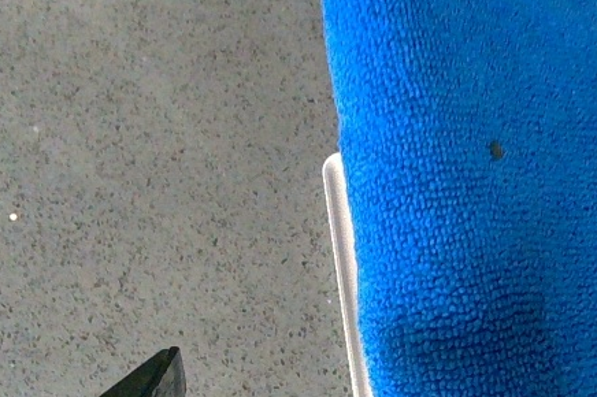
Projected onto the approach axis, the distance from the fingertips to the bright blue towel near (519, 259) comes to 2.8 centimeters.
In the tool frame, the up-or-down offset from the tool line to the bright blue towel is 0.8 centimeters up.
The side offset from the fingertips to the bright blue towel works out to 3.0 centimeters right.
